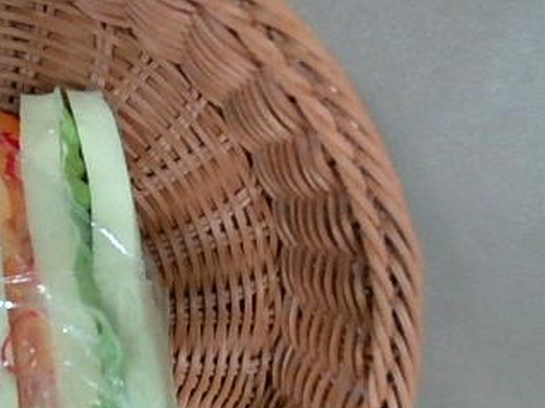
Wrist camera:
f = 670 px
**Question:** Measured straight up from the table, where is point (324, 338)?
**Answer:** About 1.2 inches

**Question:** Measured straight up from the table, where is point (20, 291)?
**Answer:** About 3.1 inches

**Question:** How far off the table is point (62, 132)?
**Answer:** About 1.6 inches

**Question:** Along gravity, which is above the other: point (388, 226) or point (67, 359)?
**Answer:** Point (67, 359)

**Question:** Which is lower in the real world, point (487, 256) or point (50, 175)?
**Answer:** Point (487, 256)

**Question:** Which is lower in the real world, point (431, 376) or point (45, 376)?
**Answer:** Point (431, 376)

